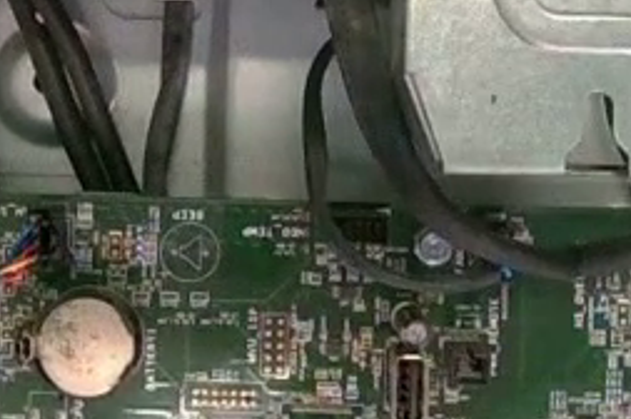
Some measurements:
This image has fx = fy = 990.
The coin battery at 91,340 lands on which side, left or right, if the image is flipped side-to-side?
right

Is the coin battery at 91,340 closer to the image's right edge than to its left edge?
no

